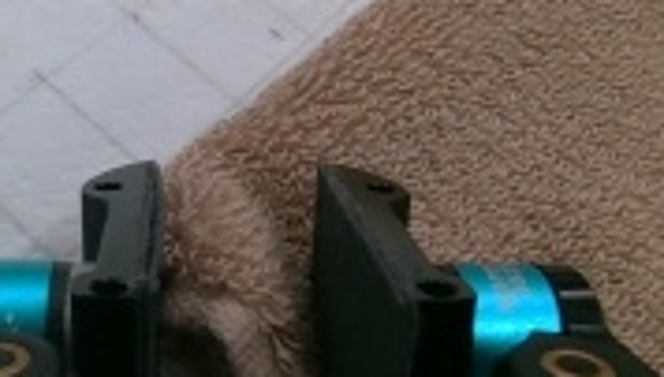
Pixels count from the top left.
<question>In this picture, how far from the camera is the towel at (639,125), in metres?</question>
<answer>The camera is 0.155 metres from the towel at (639,125).</answer>
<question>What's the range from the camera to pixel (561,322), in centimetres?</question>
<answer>The depth is 8.9 centimetres.</answer>
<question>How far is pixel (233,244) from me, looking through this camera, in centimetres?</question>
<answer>9.8 centimetres, roughly.</answer>
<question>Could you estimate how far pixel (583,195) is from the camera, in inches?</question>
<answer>It's about 5.3 inches away.</answer>
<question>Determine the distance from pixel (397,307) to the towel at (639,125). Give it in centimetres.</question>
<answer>I get 9.3 centimetres.</answer>
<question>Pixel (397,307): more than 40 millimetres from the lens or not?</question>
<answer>Yes</answer>
